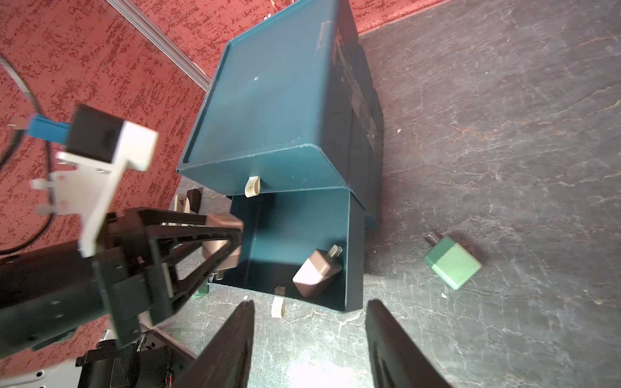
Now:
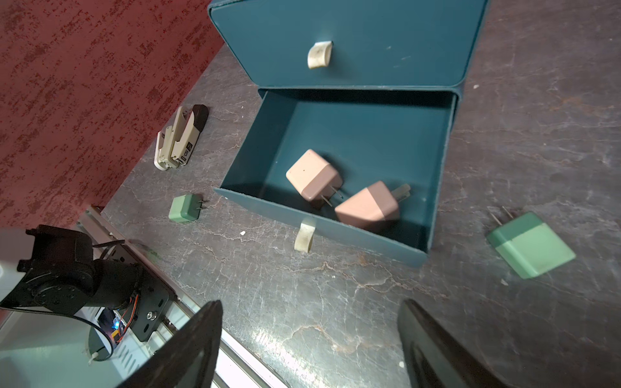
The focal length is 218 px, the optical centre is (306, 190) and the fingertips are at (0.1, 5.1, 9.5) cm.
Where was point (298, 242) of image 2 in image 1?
[273, 313]
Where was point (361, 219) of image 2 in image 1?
[309, 284]
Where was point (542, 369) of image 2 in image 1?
[480, 362]
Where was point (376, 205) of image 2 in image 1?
[316, 270]
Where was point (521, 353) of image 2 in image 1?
[464, 352]
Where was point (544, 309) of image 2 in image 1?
[474, 311]
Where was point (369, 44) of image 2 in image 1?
[281, 175]
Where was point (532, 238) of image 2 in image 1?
[450, 258]
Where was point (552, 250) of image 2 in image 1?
[465, 264]
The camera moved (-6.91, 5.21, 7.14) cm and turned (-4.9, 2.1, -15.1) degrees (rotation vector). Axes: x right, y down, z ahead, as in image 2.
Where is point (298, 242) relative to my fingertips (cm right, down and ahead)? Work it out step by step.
Same point in image 1: (273, 313)
Lens distortion: small
Without the rotation = (273, 313) rotated by (4.9, -2.1, 15.1) degrees = (239, 277)
Shift in x = 239 − 298 = -59 px
Pixels from centre = 239 − 306 = -67 px
Depth = (focal length × move right − pixels from centre × move ahead) ÷ shift = (218 × (-6.91) − (-67) × 7.14) ÷ (-59) = (-1506.38 − (-478.38)) ÷ (-59) = -1028 ÷ (-59) = 17.4 cm
Right of the camera ≈ -0.7 cm
Down from the camera ≈ 3.9 cm
From the fingertips = (right, down, depth) − fingertips = (-0.7, 3.9, 17.4) − (0.1, 5.1, 9.5) = (-0.8, -1.2, 7.9) cm
Between the fingers? no
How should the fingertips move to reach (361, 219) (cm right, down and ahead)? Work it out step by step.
Same point in image 1: (309, 284)
Lens distortion: small
Without the rotation = (309, 284) rotated by (4.9, -2.1, 15.1) degrees = (280, 260)
Shift in x = 280 − 361 = -81 px
Pixels from centre = 280 − 306 = -26 px
Depth = (focal length × move right − pixels from centre × move ahead) ÷ shift = (218 × (-6.91) − (-26) × 7.14) ÷ (-81) = (-1506.38 − (-185.64)) ÷ (-81) = -1320.74 ÷ (-81) = 16.3 cm
Right of the camera ≈ 4.1 cm
Down from the camera ≈ 2.0 cm
From the fingertips = (right, down, depth) − fingertips = (4.1, 2.0, 16.3) − (0.1, 5.1, 9.5) = (4.0, -3.1, 6.8) cm
Between the fingers? no
